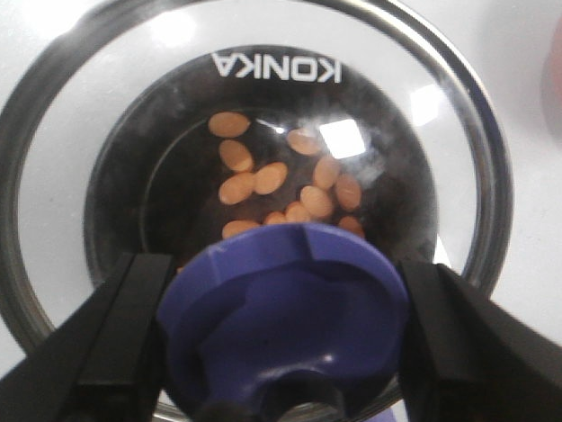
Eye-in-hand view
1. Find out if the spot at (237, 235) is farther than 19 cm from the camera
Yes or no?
no
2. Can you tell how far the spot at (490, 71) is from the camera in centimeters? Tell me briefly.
32.2 cm from the camera.
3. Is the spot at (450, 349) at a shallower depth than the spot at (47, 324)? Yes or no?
yes
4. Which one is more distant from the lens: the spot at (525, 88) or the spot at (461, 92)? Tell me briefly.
Farther: the spot at (525, 88)
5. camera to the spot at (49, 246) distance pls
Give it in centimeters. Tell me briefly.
The camera is 28.6 cm from the spot at (49, 246).
